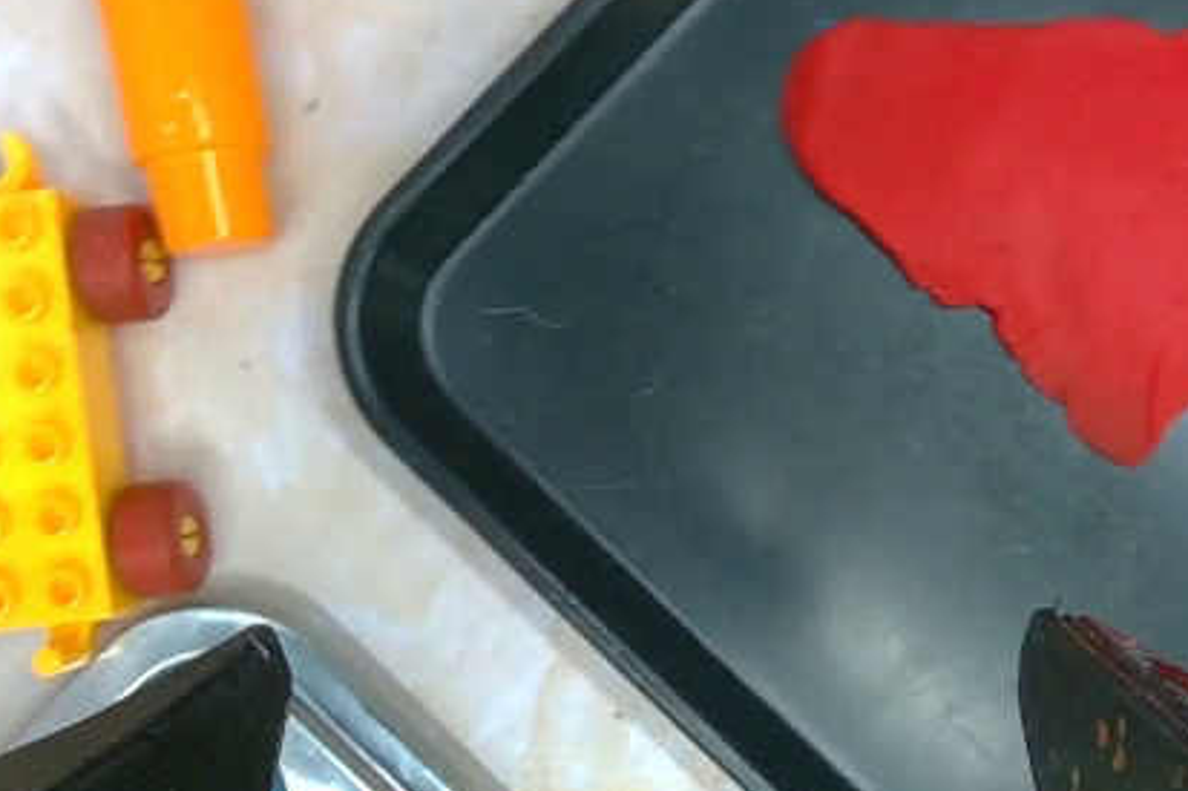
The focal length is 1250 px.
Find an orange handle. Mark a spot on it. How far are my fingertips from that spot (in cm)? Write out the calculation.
Where the fingertips would meet: at (673, 650), depth ≈ 14.9 cm
Orange handle: at (199, 99), depth ≈ 27.0 cm
Ahead = object depth − fingertip depth = 27.0 − 14.9 = 12.1 cm
Right of the fingertips ≈ -10.3 cm
Down from the fingertips ≈ -10.4 cm
Total distance = √(ahead² + right² + down²) = √(12.1² + (-10.3)² + (-10.4)²) = 19.0 cm
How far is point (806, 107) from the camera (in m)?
0.296
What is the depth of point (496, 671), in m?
0.306
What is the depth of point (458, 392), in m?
0.301
